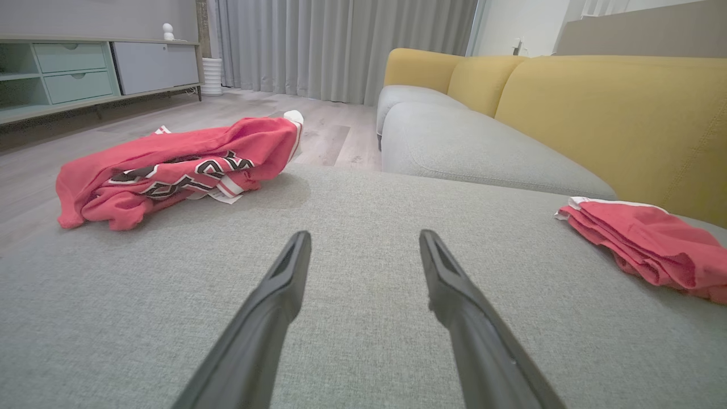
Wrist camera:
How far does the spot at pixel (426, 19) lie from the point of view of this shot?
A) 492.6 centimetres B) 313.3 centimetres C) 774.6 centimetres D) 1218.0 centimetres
B)
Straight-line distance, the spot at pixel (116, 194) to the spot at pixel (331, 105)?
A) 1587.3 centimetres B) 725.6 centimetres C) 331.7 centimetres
C)
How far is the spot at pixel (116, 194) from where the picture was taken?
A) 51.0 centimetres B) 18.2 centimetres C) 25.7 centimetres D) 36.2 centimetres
C)
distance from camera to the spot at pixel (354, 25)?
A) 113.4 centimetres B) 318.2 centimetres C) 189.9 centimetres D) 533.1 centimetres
B)
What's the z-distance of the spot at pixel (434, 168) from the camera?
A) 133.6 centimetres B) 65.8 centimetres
B)
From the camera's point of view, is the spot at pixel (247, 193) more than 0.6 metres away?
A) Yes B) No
B)
